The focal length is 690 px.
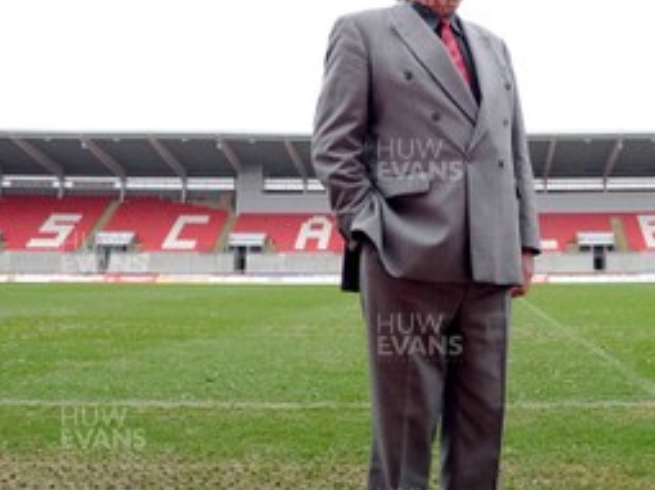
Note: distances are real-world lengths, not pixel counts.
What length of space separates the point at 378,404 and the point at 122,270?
1581 inches

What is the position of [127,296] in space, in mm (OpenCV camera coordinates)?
(-5849, 1511, 22270)

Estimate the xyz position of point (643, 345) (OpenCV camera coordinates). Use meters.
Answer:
(4.00, 1.27, 8.29)

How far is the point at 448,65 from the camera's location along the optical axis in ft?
7.83

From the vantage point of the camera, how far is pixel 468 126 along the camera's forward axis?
2363 millimetres

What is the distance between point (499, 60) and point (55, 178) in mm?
50096

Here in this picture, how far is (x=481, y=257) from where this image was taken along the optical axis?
2207 mm

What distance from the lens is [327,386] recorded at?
614 cm

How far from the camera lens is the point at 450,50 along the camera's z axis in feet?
8.17

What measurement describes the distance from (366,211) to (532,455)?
2254 mm

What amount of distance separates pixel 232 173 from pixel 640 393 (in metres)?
43.2

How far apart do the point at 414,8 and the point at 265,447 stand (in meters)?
2.71

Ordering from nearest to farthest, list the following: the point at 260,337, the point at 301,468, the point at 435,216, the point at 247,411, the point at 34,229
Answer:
the point at 435,216
the point at 301,468
the point at 247,411
the point at 260,337
the point at 34,229

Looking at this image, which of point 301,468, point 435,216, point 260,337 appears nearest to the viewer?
point 435,216

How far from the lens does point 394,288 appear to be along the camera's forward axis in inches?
88.9

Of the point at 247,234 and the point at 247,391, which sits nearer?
the point at 247,391

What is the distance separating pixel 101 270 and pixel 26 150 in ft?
28.9

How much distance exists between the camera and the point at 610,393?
536 centimetres

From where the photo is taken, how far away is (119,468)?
12.8 feet

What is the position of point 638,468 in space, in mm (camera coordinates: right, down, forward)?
(1611, 1157, 3415)

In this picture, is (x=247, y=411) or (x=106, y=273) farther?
(x=106, y=273)

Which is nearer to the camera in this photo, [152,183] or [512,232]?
[512,232]

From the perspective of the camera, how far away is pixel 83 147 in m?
43.4
